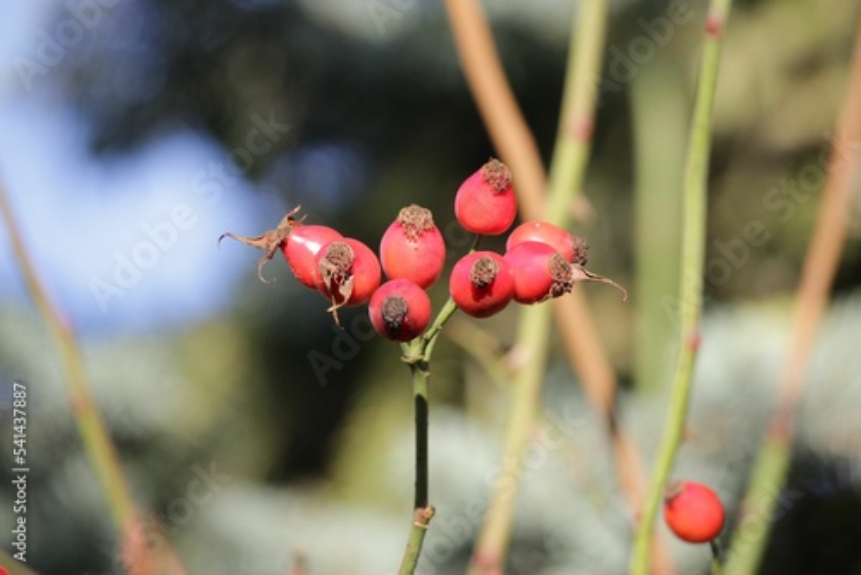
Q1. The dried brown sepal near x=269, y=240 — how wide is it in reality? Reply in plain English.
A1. I'd estimate 4 mm.

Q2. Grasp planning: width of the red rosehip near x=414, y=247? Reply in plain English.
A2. Somewhere near 13 mm.

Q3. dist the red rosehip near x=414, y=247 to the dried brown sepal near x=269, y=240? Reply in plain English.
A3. It's about 34 mm.

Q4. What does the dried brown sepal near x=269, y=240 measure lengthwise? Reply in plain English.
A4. Maybe 19 mm.

